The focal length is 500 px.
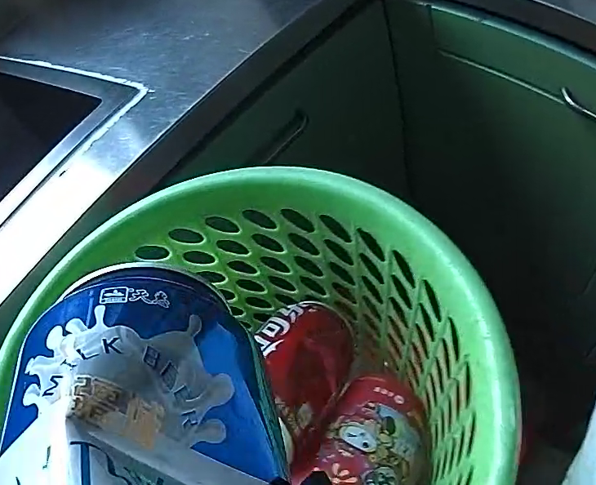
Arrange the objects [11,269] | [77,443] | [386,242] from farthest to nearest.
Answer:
[11,269]
[386,242]
[77,443]

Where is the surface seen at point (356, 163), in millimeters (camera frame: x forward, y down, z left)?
(621, -99, -75)

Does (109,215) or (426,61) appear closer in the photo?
(109,215)

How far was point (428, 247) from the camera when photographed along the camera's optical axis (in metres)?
0.234

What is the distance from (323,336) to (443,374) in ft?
0.269

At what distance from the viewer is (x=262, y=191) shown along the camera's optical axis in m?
0.281

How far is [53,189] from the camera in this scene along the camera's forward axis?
363mm

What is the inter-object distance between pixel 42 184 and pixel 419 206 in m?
0.580

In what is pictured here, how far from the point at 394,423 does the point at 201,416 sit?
0.202m

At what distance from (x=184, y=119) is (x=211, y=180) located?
120mm

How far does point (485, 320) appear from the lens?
0.205 metres

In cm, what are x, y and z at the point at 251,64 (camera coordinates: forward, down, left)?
(41.5, -15.4, 3.2)

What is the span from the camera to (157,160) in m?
0.374

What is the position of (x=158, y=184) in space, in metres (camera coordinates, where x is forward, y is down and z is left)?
(0.391, -0.048, 0.109)

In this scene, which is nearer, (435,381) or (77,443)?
(77,443)

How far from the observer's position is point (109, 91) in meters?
0.427

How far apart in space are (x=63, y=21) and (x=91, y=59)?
0.542 ft

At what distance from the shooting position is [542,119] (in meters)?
0.505

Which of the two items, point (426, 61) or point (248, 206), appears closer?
point (248, 206)

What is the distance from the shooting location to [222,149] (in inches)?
17.04

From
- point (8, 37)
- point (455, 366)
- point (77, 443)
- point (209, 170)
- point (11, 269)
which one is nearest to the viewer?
point (77, 443)

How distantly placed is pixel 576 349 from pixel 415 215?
0.648 metres

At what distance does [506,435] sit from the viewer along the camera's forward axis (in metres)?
0.174
